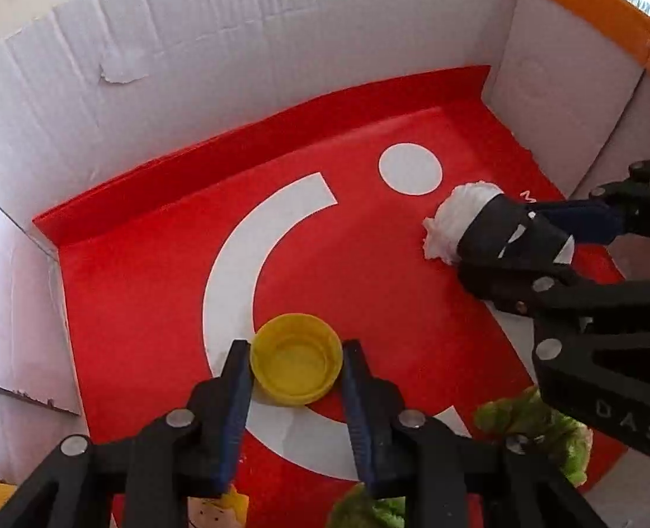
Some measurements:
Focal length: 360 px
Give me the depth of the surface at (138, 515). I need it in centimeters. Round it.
4 centimeters.
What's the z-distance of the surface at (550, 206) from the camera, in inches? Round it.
5 inches.
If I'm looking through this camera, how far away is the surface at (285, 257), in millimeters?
149 millimeters.
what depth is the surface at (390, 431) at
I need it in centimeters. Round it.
7 centimeters.
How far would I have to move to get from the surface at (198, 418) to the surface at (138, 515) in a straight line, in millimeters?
32 millimeters.
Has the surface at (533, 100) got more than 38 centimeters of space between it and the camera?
Nope.
